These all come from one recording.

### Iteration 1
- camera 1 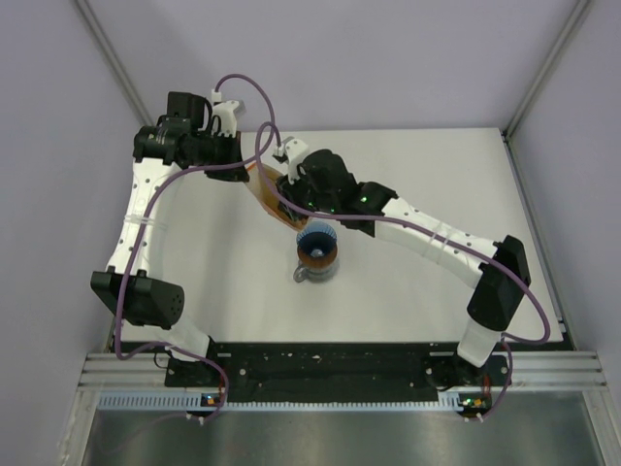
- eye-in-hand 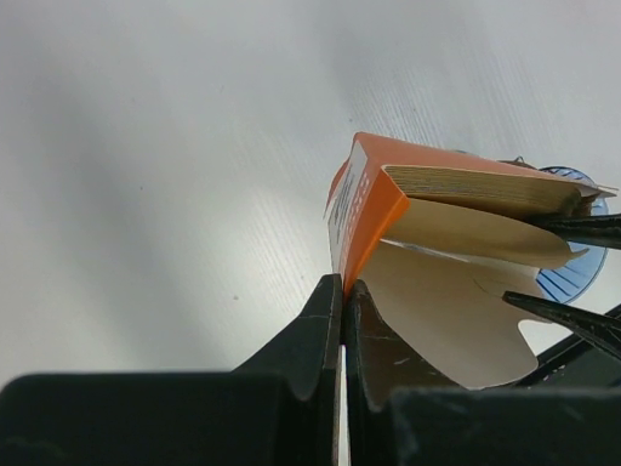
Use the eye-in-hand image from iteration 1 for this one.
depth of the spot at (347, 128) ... 41.9 cm.

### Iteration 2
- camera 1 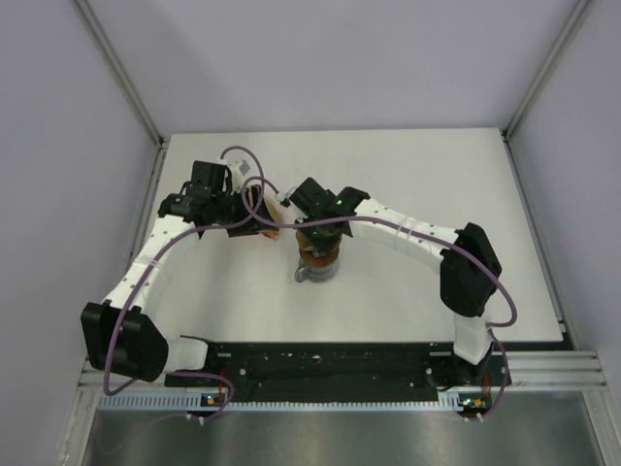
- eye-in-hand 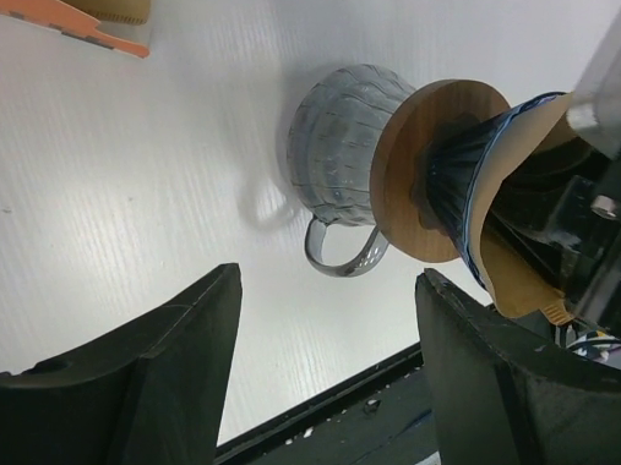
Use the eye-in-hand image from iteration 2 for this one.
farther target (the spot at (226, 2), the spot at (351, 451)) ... The spot at (351, 451).
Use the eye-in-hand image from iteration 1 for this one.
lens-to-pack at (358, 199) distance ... 14.0 cm.
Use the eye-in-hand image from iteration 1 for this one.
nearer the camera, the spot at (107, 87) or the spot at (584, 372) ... The spot at (107, 87).
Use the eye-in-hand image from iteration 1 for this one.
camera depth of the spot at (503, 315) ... 20.4 cm.
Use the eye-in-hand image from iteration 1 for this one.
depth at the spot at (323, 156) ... 41.9 cm.
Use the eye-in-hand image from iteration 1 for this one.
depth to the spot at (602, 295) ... 50.7 cm.
